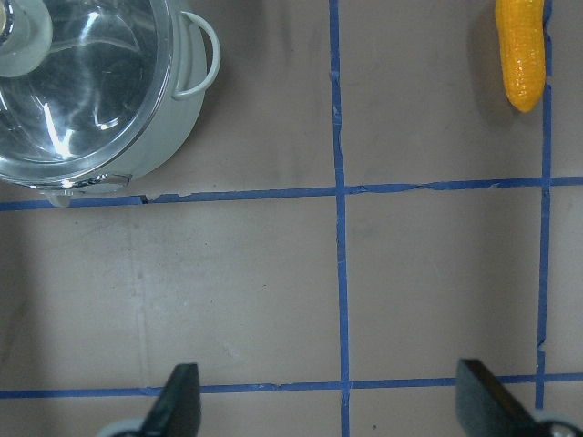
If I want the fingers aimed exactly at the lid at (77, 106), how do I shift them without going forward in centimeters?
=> left by 21.4 centimeters and up by 14.1 centimeters
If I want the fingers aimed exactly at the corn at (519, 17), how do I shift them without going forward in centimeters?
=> right by 21.9 centimeters and up by 23.8 centimeters
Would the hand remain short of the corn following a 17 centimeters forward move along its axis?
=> yep
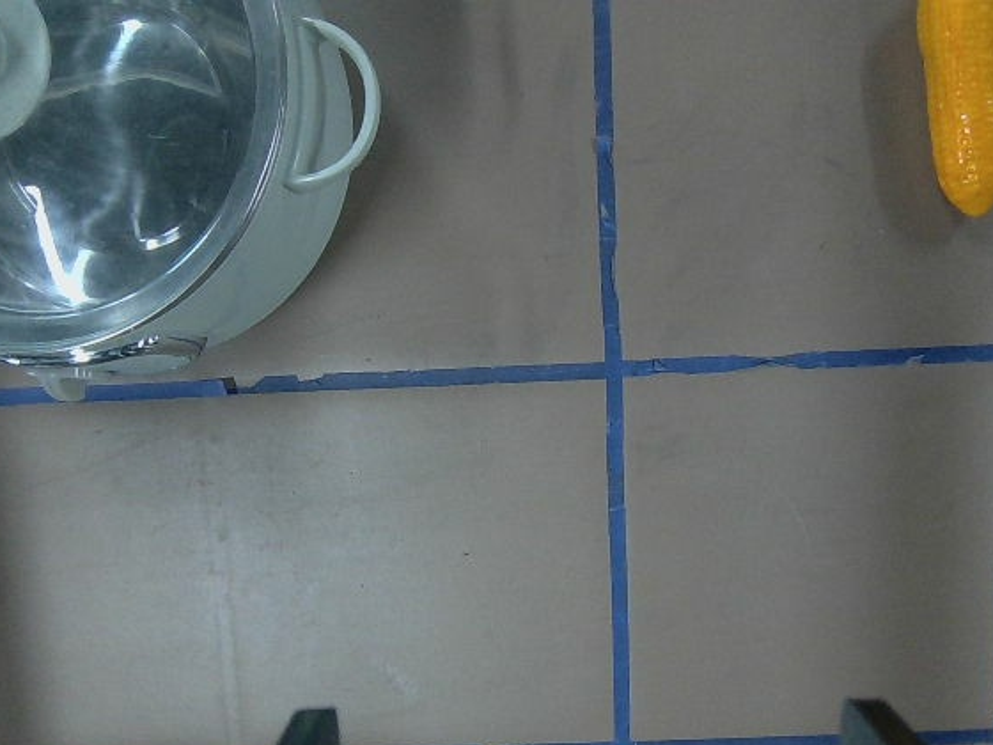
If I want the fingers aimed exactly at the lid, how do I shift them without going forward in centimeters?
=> left by 22.3 centimeters and up by 14.6 centimeters
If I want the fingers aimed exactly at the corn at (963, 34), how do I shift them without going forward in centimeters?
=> right by 21.8 centimeters and up by 23.8 centimeters
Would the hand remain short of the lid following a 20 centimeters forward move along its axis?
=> yep
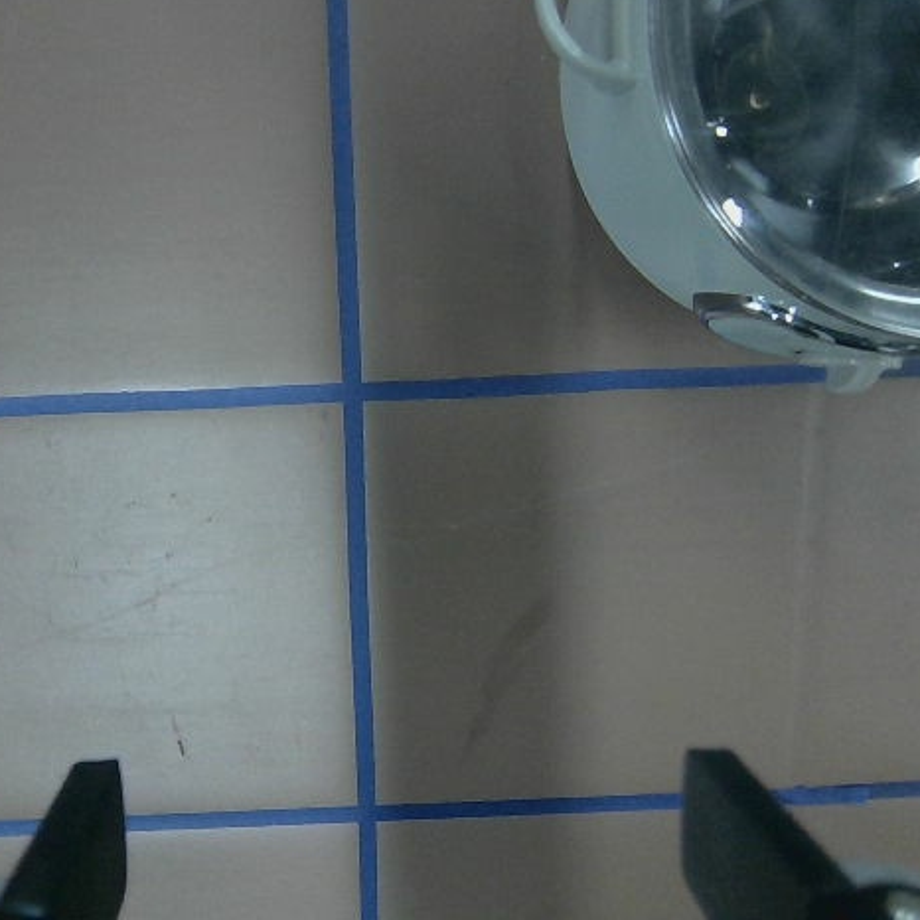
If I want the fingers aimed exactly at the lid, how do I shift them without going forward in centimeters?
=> right by 19.8 centimeters and up by 19.3 centimeters
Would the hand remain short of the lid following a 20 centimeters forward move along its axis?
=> yep
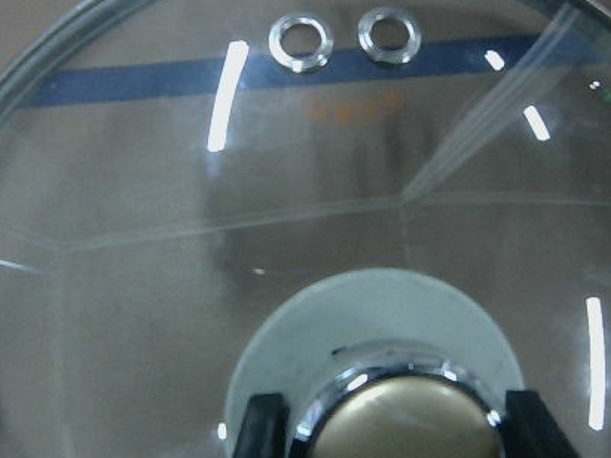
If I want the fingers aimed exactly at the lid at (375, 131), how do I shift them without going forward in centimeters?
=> left by 0.1 centimeters and up by 6.9 centimeters
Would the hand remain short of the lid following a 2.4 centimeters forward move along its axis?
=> yep
